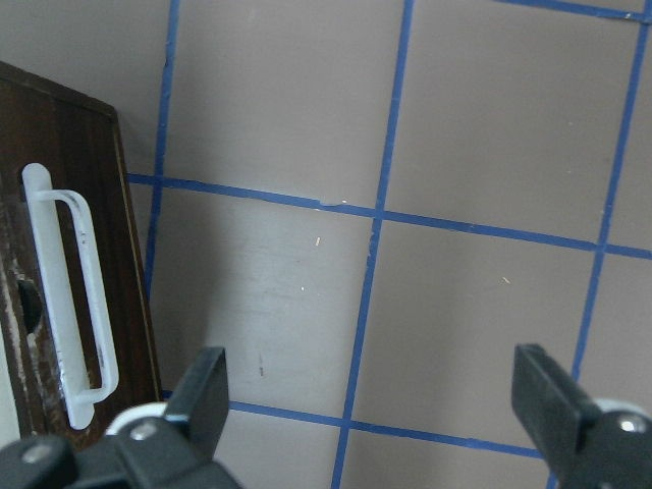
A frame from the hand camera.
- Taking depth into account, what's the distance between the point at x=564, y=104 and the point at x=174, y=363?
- I'd say 19.5 inches.
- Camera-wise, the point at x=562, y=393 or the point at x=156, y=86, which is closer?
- The point at x=562, y=393 is the nearer one.
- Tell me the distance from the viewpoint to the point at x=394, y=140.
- 19.5 inches.
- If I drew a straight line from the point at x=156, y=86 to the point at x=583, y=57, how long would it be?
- It's about 17.2 inches.
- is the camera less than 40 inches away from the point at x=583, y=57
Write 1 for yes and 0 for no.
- 1
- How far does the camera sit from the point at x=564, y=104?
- It's 19.2 inches away.
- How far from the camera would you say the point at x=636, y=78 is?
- The depth is 19.0 inches.
